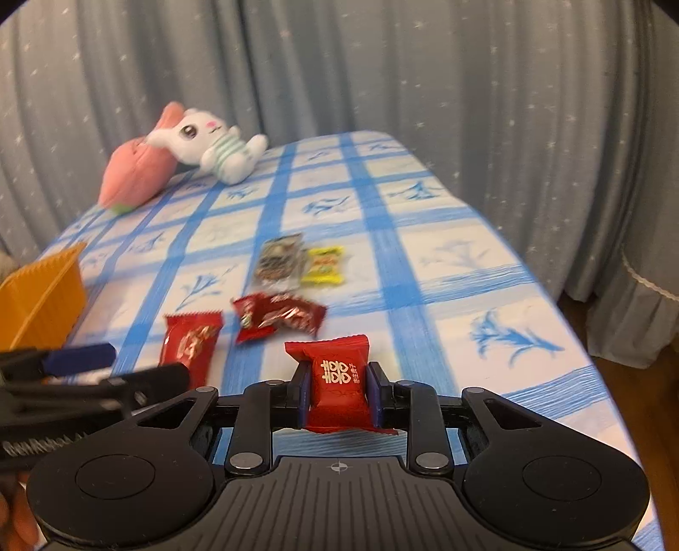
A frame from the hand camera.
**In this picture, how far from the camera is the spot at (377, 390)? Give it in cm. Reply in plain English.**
In this image, the depth of the spot at (377, 390) is roughly 10.3 centimetres.

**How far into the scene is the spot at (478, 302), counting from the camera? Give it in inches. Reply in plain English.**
The range from the camera to the spot at (478, 302) is 8.6 inches.

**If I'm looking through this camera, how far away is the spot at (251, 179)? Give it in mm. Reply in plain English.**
The spot at (251, 179) appears at a camera distance of 495 millimetres.

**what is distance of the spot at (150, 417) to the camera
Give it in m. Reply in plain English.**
The spot at (150, 417) sits 0.067 metres from the camera.

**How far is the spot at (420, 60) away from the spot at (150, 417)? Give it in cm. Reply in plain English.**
The estimated distance from the spot at (150, 417) to the spot at (420, 60) is 81.9 centimetres.

